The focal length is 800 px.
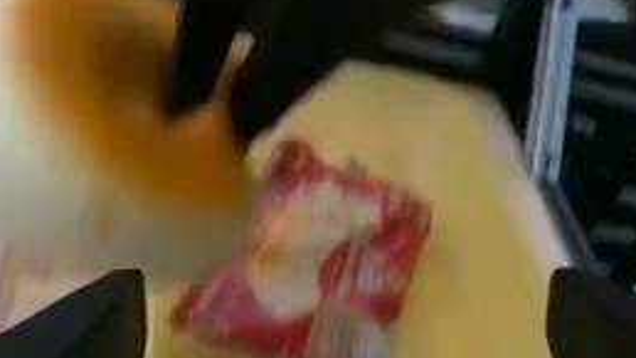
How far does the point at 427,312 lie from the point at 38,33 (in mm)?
322

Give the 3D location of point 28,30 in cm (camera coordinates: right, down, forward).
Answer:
(-5.5, -2.8, 14.8)

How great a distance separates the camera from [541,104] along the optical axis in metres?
0.591

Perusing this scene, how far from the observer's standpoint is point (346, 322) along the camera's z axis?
36.5cm

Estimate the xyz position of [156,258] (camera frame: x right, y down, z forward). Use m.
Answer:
(-0.030, 0.014, 0.146)

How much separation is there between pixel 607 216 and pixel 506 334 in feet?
1.217

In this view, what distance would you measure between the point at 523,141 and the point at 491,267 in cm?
20.2

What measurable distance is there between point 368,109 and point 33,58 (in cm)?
37.0

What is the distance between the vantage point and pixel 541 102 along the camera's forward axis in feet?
1.941

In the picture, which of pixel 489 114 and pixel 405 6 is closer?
pixel 405 6

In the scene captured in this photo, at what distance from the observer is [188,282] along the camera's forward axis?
0.155 metres

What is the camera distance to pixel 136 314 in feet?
0.328

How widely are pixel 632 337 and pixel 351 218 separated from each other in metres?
0.352

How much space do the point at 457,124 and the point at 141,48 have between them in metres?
0.346

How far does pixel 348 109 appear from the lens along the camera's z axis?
50.2cm

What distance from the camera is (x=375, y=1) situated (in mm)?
156

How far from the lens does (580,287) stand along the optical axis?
0.331 feet

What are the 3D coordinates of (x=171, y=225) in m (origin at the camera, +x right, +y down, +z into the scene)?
(-0.027, 0.008, 0.145)

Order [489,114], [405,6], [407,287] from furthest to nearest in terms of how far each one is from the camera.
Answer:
[489,114] > [407,287] > [405,6]

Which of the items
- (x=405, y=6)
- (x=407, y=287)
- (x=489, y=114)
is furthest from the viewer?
(x=489, y=114)

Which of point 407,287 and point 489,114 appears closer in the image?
point 407,287

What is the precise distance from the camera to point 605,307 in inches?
3.69
